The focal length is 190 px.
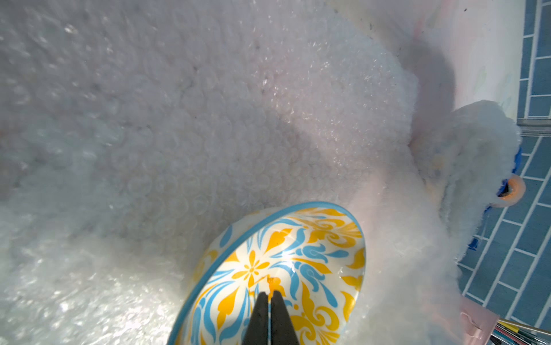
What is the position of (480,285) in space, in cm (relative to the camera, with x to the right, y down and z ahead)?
(59.4, 26.9, 54.1)

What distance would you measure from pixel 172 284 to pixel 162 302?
0.038ft

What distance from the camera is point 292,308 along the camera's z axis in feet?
0.439

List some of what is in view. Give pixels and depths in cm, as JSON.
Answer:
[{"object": "yellow-and-blue bowl", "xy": [298, 256], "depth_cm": 13.0}]

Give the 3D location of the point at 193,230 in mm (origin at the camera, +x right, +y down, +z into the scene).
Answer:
(-45, 26, 112)

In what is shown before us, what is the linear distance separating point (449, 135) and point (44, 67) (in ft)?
1.005

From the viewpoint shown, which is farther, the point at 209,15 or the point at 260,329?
the point at 209,15

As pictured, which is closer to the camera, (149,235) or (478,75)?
(149,235)

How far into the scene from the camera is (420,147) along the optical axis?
22.7 centimetres

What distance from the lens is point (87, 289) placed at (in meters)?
0.092

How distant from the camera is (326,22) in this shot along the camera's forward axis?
12.3 centimetres

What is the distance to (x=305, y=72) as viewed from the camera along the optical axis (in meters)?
0.124

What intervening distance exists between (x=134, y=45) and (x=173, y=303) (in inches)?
5.02

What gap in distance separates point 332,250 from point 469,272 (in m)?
0.724

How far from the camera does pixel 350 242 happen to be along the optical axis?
0.123m

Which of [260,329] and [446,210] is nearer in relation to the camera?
[260,329]

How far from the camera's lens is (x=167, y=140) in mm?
93

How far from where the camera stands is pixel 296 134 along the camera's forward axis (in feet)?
0.439
